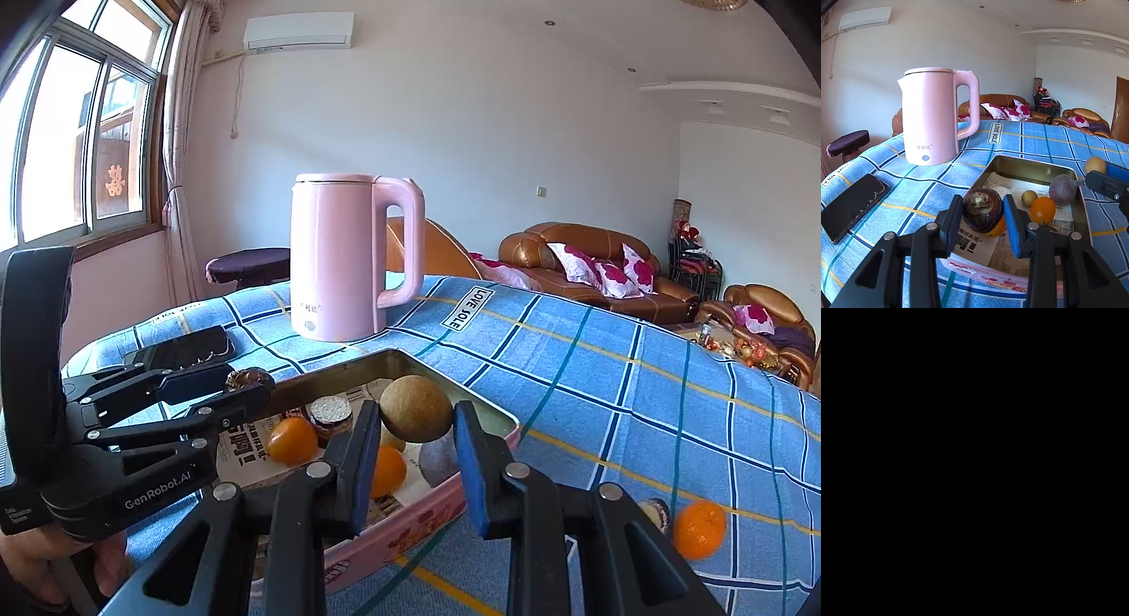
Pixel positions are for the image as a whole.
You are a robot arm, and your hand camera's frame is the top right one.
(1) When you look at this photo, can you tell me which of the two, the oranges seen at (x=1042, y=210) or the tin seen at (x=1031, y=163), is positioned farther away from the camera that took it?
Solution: The tin
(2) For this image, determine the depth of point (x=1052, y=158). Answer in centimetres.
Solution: About 33.2 cm
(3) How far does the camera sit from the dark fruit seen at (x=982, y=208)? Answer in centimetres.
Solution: About 10.5 cm
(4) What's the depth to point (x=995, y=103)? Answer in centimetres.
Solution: About 267.6 cm
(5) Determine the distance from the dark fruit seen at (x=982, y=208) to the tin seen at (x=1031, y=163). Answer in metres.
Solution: About 0.162 m
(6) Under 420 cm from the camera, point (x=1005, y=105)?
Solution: Yes
